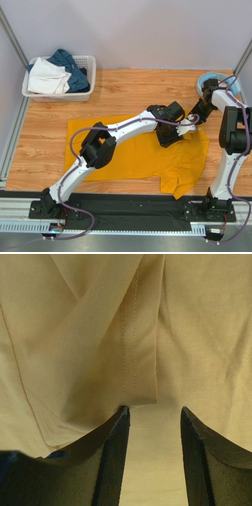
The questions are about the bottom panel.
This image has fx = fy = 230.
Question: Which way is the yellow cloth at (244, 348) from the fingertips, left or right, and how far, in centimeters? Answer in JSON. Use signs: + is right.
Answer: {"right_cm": 5.7}

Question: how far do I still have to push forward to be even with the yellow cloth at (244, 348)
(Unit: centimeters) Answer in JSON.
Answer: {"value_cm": 2.9}

